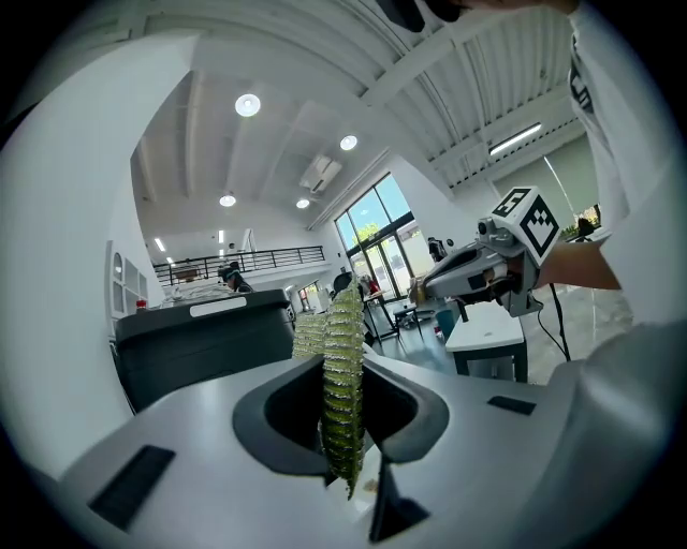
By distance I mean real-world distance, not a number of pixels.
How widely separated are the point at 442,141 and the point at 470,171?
1.712 metres

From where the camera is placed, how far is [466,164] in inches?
95.52

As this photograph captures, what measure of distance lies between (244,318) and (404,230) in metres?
5.152

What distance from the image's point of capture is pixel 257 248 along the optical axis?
5.279 m

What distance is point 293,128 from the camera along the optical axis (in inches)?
119.94

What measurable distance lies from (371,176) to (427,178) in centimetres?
288.7

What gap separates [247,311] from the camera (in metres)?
0.388

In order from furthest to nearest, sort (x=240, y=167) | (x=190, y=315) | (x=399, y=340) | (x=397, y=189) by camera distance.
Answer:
(x=397, y=189) → (x=240, y=167) → (x=399, y=340) → (x=190, y=315)

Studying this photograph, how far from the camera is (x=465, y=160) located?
7.455 ft

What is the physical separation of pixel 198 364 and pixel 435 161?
3588 millimetres

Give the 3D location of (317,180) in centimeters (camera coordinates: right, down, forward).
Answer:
(-66.0, -293.1, 458.6)

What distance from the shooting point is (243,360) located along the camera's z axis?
32.9 centimetres

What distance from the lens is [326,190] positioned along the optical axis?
5.633 metres

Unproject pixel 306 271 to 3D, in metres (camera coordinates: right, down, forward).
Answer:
(-1.270, -0.126, 6.332)

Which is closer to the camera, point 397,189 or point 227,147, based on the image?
point 227,147

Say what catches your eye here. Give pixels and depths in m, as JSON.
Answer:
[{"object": "scrubber", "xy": [344, 387], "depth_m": 0.081}]

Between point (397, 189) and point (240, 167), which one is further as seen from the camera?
point (397, 189)

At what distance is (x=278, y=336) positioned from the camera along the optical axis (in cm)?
43.6
